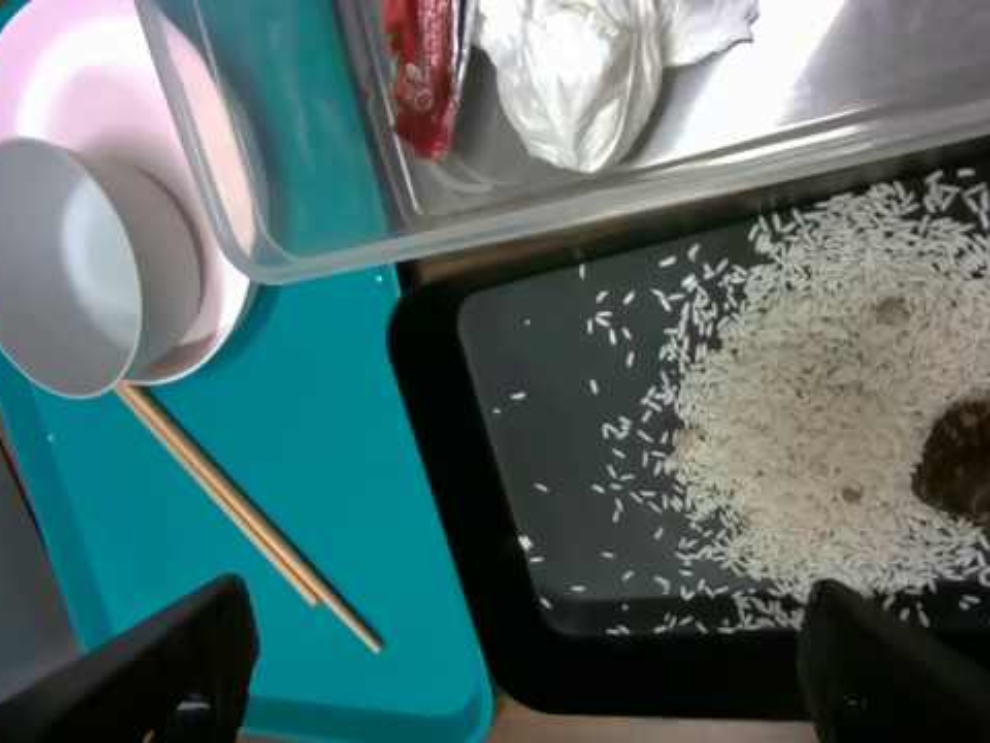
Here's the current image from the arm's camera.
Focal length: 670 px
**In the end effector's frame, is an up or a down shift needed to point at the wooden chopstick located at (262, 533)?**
down

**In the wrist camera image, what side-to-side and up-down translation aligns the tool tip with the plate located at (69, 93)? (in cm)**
left: 23.0; up: 5.9

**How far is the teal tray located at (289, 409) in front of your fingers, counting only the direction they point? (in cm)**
22.9

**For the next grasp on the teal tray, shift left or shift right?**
left

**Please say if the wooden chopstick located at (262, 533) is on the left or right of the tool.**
left

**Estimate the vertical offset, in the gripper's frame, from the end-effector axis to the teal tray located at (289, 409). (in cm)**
down: 9.0

